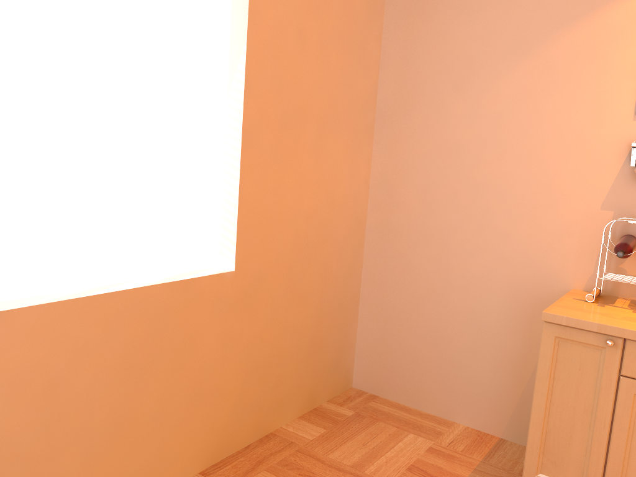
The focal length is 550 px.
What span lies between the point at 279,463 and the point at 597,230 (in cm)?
187

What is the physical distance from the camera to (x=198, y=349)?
7.69 feet

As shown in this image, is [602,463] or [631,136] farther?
[631,136]

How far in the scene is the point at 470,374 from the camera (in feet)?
10.0

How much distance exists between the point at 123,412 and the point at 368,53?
7.36 feet

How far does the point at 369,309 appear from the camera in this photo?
3398 mm

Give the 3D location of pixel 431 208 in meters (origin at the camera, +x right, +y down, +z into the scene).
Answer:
(0.64, -0.17, 3.12)

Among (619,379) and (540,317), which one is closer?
(619,379)

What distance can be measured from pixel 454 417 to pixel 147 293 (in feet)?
6.37

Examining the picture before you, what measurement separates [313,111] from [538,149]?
1148mm

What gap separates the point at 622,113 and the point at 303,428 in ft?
7.23

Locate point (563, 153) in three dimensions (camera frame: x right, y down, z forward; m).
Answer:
(1.20, -0.42, 2.70)

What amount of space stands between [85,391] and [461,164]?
7.02 feet

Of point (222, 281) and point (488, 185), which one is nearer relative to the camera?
point (222, 281)

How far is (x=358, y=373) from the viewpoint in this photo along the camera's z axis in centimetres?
348

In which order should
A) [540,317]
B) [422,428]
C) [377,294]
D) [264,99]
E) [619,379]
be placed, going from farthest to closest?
[377,294] > [422,428] > [540,317] > [264,99] > [619,379]

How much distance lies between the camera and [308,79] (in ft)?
8.86

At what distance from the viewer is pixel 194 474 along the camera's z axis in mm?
2432

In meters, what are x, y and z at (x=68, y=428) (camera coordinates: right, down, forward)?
(-0.86, 0.65, 1.89)

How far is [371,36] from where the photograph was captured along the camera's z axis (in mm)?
3115

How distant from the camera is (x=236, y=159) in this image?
2403 millimetres

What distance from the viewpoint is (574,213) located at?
2690 mm

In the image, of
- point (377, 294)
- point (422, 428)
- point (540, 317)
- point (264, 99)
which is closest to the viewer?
point (264, 99)
